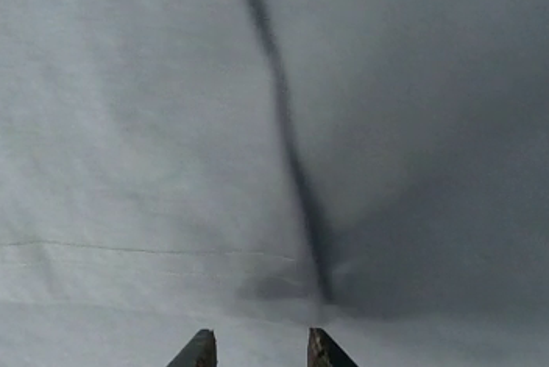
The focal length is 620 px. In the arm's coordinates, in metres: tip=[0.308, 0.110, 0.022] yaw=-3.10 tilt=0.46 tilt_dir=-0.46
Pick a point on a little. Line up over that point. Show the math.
Little: pixel (261, 338)
Going straight down, the gripper lands at: (280, 306)
Offset right in the image ≈ -0.006 m
Offset up in the image ≈ -0.014 m
Image right, in the arm's axes = (cos(yaw), sin(yaw)) = (cos(-3.10), sin(-3.10)) = (-0.999, -0.042)
Image up, in the arm's axes = (-sin(yaw), cos(yaw)) = (0.042, -0.999)
Move = offset right × image right + offset up × image up = -0.006 × (-0.999, -0.042) + (-0.014) × (0.042, -0.999) = (0.005, 0.014) m
Target = tip + move = (0.308, 0.110) + (0.005, 0.014) = (0.313, 0.124) m
Distance to move = √(0.005² + 0.014²) = 0.015 m
Lined up already (within 0.02 m)? 0.015 < 0.02, so yes
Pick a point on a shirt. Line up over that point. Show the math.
Shirt: pixel (273, 108)
Going straight down, the gripper lands at: (280, 306)
Offset right in the image ≈ -0.001 m
Offset up in the image ≈ 0.054 m
Image right, in the arm's axes = (cos(yaw), sin(yaw)) = (cos(-3.10), sin(-3.10)) = (-0.999, -0.042)
Image up, in the arm's axes = (-sin(yaw), cos(yaw)) = (0.042, -0.999)
Move = offset right × image right + offset up × image up = -0.001 × (-0.999, -0.042) + 0.054 × (0.042, -0.999) = (0.003, -0.054) m
Target = tip + move = (0.308, 0.110) + (0.003, -0.054) = (0.311, 0.056) m
Distance to move = √(0.003² + (-0.054)²) = 0.054 m
Lined up already (within 0.02 m)? 0.054 ≥ 0.02, so no
